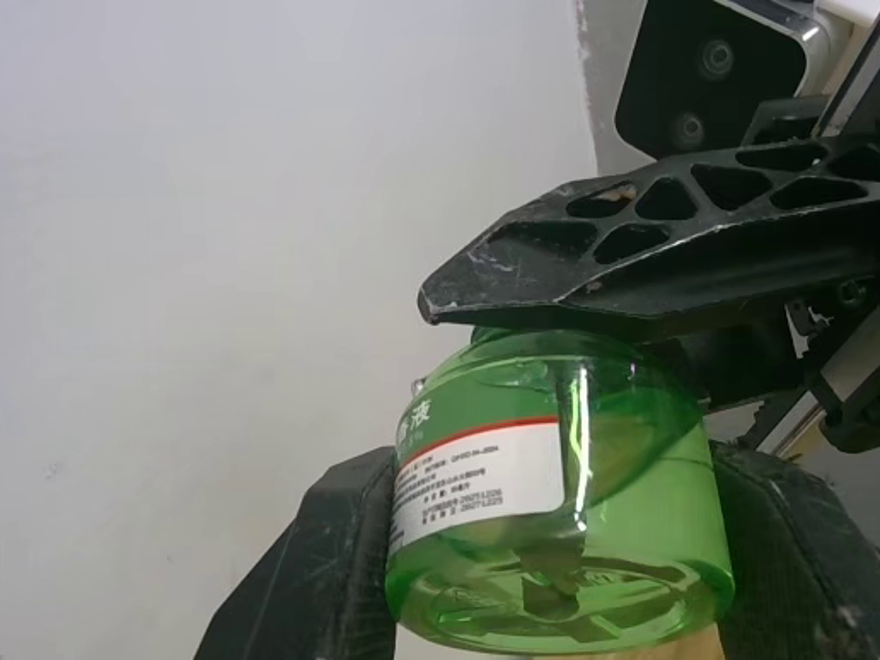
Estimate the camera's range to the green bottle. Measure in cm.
6.9 cm

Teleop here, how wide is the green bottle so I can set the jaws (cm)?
3.8 cm

